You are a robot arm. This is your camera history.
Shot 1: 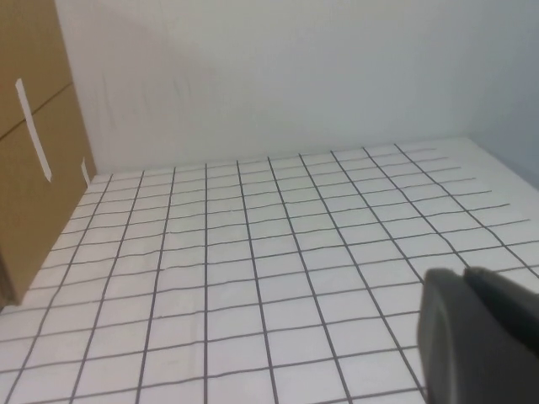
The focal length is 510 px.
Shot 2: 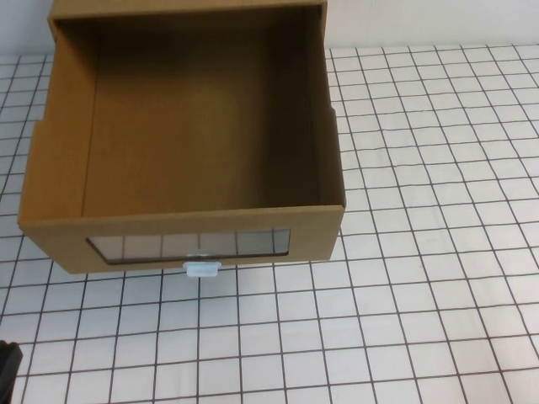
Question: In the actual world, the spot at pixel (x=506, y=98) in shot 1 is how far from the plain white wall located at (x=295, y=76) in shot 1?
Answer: ~31.8 cm

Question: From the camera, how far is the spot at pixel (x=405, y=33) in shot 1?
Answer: 71.3 cm.

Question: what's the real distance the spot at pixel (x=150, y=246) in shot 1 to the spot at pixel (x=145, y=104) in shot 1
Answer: Looks like 27.3 cm.

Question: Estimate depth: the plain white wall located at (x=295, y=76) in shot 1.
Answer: The depth is 73.4 cm.

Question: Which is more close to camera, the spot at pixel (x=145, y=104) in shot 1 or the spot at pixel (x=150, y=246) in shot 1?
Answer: The spot at pixel (x=150, y=246) in shot 1, it seems.

